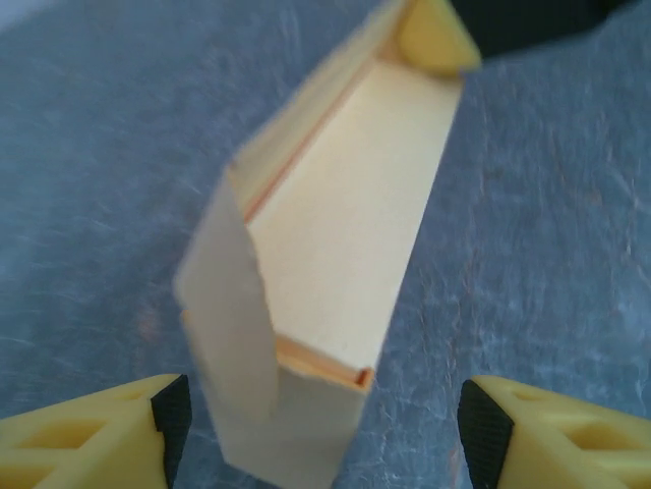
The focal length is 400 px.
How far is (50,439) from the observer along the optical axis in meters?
0.068

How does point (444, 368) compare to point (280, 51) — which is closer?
point (444, 368)

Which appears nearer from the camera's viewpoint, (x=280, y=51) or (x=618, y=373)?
(x=618, y=373)

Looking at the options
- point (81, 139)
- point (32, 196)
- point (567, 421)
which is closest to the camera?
point (567, 421)

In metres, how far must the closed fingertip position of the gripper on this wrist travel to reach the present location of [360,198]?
0.052

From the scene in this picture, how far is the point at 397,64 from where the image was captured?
0.164m

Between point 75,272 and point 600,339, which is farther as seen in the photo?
point 75,272

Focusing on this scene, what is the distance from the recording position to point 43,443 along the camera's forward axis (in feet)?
0.219

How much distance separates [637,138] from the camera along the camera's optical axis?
0.944 feet

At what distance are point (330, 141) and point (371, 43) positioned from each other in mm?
51

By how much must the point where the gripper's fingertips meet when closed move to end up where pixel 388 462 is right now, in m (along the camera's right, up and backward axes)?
(0.029, -0.063, -0.085)

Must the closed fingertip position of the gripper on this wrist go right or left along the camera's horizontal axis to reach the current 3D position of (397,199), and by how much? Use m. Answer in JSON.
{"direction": "right", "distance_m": 0.020}

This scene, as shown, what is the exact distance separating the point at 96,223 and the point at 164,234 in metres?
0.047

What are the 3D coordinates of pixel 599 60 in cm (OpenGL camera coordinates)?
(24.0, 15.9, -34.1)

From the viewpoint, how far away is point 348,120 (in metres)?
0.133

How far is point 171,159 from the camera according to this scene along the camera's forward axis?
28.5 centimetres

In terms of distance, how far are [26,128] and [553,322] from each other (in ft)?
1.269

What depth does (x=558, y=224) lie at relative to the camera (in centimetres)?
24.8

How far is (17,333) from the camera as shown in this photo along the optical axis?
215 millimetres

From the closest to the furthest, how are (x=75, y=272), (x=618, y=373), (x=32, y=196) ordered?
(x=618, y=373) < (x=75, y=272) < (x=32, y=196)

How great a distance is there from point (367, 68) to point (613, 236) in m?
0.194

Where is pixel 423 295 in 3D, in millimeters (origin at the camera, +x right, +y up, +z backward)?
(58, -28, -223)

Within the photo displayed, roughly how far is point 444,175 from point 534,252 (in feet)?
0.249

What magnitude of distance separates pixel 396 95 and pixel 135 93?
26.4 cm

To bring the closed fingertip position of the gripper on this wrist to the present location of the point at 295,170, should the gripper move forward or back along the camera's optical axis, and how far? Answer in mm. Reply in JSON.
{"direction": "forward", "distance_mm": 22}

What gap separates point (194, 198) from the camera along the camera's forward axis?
0.869 feet

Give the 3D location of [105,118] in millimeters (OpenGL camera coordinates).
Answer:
(-169, 99, -311)
